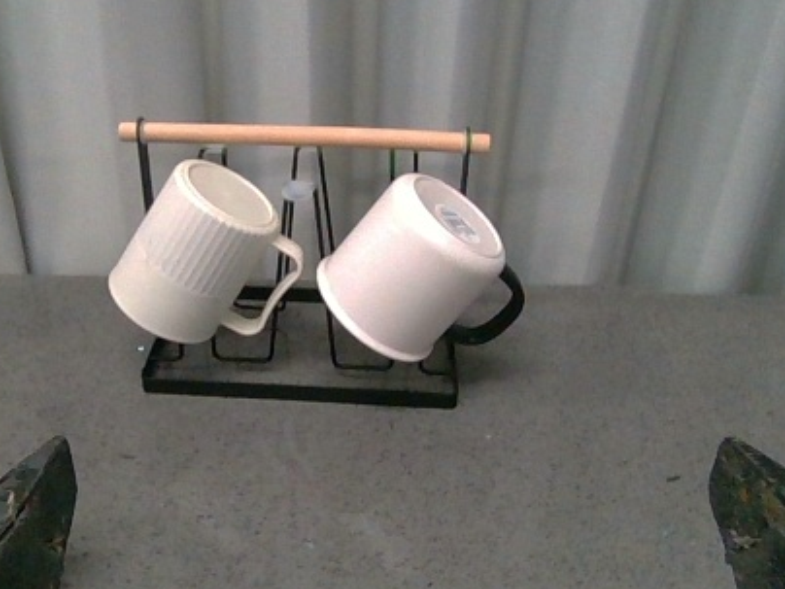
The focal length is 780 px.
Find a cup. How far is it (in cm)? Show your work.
Location: (206, 234)
Opposite edges: (160, 337), (257, 191)
Size in the image = √((257 - 160)² + (337 - 191)²) = 175 px
Actual size ≈ 11.4 cm
Distance from the camera = focal length × actual size / size in the image = 780 × 11.4 / 175 = 50.8 cm
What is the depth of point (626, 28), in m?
0.582
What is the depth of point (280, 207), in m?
0.545
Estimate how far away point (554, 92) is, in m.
0.638
